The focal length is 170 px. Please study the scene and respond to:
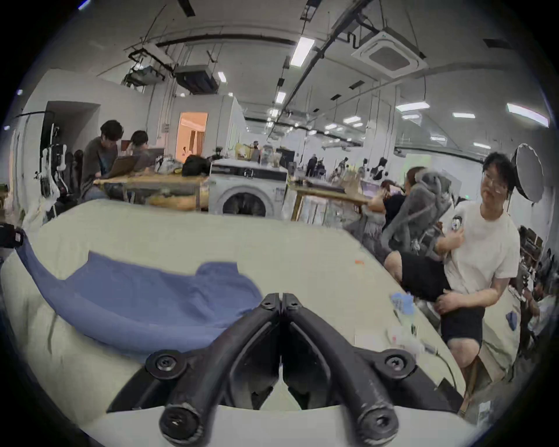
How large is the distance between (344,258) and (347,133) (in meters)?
8.345

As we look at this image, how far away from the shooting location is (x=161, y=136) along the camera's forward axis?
418.4 centimetres

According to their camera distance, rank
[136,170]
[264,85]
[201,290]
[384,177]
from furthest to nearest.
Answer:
[264,85] → [384,177] → [136,170] → [201,290]

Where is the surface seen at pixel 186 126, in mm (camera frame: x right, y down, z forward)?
(-3321, -3493, 4670)

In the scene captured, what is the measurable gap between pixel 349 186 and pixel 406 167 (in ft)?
13.924

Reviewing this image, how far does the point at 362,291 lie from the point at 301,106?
873.3 centimetres

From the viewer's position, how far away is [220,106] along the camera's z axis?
15.125 ft

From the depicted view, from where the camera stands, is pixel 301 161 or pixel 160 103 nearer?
pixel 160 103

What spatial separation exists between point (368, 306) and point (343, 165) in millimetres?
6339

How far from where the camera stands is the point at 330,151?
282.75 inches

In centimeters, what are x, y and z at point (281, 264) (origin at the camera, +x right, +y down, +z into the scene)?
(0.7, 14.5, 57.7)

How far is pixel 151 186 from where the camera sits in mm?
1061

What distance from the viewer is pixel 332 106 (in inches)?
270.98

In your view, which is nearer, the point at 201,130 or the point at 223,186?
the point at 223,186

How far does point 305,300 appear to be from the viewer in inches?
16.98

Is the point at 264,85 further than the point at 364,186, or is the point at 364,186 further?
the point at 264,85

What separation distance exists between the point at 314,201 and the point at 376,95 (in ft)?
19.643

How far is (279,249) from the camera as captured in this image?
0.678 meters

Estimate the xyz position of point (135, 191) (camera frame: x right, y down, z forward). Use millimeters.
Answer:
(-1432, -321, 1224)

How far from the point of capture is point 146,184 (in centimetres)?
104.1

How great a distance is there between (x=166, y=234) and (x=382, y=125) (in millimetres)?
6991

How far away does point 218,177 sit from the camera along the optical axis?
3.716ft

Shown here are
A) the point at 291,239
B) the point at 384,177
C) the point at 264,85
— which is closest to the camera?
the point at 291,239
